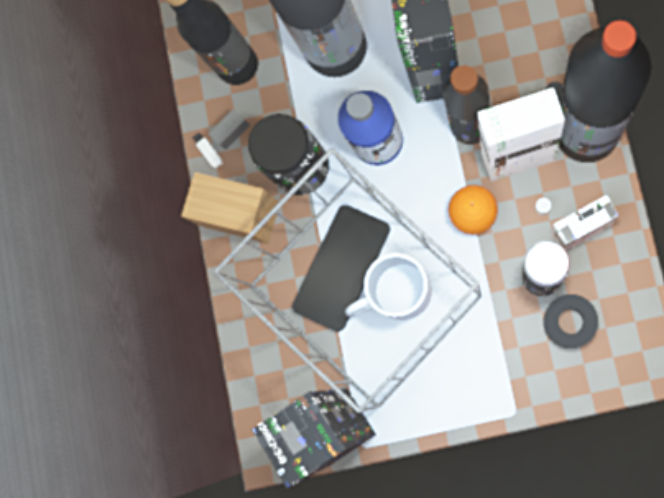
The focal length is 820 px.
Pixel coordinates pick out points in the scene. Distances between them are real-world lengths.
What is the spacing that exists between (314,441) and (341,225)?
33.6cm

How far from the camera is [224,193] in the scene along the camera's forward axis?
3.495 feet

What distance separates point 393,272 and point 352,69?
0.927 feet

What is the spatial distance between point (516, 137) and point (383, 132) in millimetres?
174

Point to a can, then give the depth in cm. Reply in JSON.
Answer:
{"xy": [544, 268], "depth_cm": 91.7}

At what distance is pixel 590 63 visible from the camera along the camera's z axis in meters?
0.81

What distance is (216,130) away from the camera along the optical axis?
1.14m

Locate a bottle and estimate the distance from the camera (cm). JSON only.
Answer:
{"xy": [370, 127], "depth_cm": 99.6}

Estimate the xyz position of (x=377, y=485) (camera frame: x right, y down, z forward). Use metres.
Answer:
(0.104, 0.546, 1.897)

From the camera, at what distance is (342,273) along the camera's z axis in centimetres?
109.0

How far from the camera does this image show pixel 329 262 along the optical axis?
3.597 feet

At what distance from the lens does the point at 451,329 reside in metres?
1.05

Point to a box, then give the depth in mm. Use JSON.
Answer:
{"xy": [520, 133], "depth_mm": 904}

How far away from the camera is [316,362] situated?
42.95 inches

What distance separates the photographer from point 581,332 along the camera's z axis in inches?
39.68

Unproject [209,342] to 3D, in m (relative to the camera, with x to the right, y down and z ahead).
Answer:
(-0.263, 0.205, 1.861)
